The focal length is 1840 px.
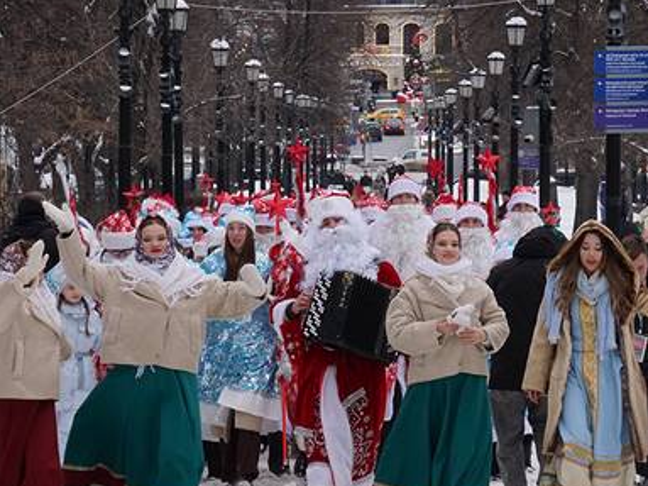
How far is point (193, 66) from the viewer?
5732 centimetres

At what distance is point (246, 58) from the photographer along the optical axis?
7131cm

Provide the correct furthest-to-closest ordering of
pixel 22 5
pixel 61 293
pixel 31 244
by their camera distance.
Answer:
1. pixel 22 5
2. pixel 61 293
3. pixel 31 244

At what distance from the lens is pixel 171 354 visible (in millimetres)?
9630

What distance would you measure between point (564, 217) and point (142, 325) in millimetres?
57428

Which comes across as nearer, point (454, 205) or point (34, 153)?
point (454, 205)

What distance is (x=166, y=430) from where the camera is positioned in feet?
31.3

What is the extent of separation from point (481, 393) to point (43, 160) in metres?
38.1

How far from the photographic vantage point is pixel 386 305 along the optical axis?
1047 cm

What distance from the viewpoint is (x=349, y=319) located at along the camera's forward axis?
10.4 metres

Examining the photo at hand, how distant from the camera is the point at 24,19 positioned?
28887 mm

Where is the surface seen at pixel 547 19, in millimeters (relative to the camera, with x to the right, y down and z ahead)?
(3289, -3293, 26995)

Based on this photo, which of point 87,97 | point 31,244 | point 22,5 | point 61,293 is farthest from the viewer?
point 87,97

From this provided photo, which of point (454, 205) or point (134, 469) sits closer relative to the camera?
point (134, 469)

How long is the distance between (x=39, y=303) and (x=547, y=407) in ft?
9.89

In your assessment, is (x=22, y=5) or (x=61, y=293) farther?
(x=22, y=5)

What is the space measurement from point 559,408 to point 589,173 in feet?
135

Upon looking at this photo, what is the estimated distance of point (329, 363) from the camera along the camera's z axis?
1045 cm

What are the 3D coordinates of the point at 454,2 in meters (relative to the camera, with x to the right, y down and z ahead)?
(2.63, -4.85, 37.04)

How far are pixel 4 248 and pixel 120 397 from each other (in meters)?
0.98

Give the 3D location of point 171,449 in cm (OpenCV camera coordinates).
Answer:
(-78, 106, 949)

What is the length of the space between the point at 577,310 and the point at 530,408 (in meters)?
2.04

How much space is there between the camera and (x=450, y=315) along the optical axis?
980cm
